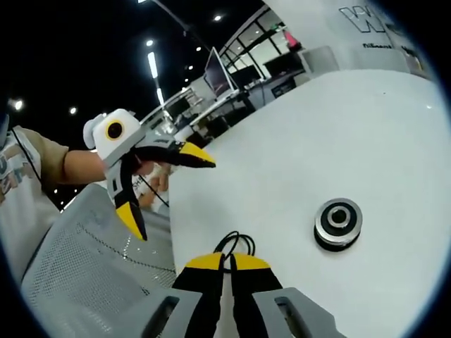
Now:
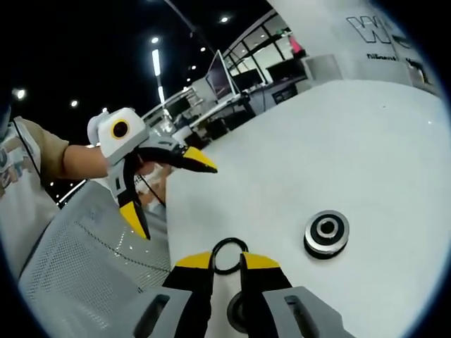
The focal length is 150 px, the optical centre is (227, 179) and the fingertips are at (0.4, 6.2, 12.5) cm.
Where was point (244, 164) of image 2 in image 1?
[245, 158]
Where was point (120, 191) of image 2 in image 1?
[117, 192]
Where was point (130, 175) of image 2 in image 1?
[128, 176]
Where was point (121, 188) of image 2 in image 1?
[118, 189]
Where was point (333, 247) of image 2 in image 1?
[346, 238]
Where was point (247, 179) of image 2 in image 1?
[249, 173]
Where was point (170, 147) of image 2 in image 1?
[167, 144]
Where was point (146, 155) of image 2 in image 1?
[143, 154]
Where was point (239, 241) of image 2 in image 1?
[244, 236]
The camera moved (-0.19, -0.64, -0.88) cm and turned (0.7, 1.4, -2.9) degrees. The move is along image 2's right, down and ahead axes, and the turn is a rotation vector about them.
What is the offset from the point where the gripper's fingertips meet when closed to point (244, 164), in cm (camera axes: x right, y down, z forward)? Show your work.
Match in image 1: (245, 158)
Lens distortion: small
Corrected for the turn = (245, 158) rotated by (-0.7, -1.4, 2.9) degrees = (242, 161)
Shift in y = 161 - 164 = -3 px, too small to triangulate
Estimated depth: about 30.0 cm
Right of the camera = (x - centre x) * depth / focal length = (244 - 227) * 30.0 / 150 = 3.4 cm
Down from the camera = (y - centre y) * depth / focal length = (164 - 179) * 30.0 / 150 = -3.0 cm
Offset = (right, down, depth) - fingertips = (3.4, -3.0, 30.0) - (0.4, 6.2, 12.5) = (3.0, -9.2, 17.5) cm
Would the fingertips close on that exact spot? no
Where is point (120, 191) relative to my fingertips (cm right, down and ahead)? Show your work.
Match in image 1: (117, 192)
Lens distortion: too large to triangulate
Estimated depth: about 14.8 cm
Right of the camera: about -12.9 cm
Down from the camera: about 1.5 cm
Offset = (right, down, depth) - fingertips = (-12.9, 1.5, 14.8) - (0.4, 6.2, 12.5) = (-13.3, -4.7, 2.3) cm
Would the fingertips close on that exact spot? no
